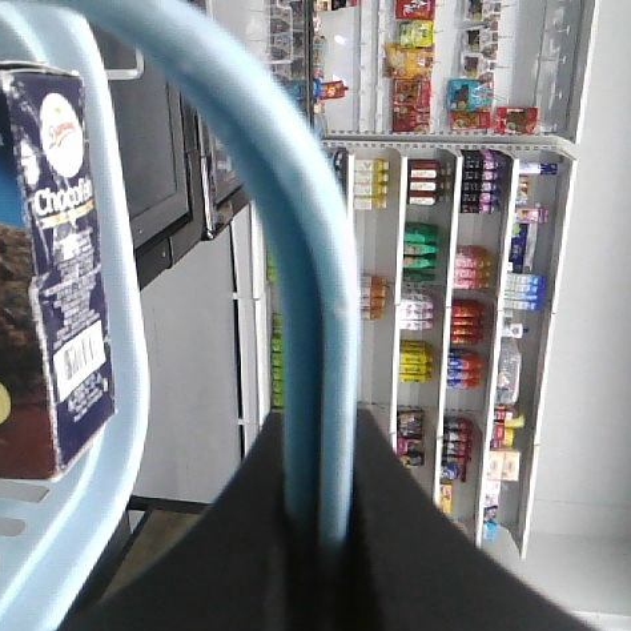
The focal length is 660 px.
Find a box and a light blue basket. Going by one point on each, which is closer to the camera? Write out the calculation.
Box: pixel (11, 380), depth ≈ 19.8 cm
Light blue basket: pixel (5, 551), depth ≈ 24.8 cm
Compare the depths: 19.8 < 24.8
Answer: box
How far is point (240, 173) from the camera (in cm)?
8.0
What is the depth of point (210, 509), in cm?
8.4
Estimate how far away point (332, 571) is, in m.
0.08
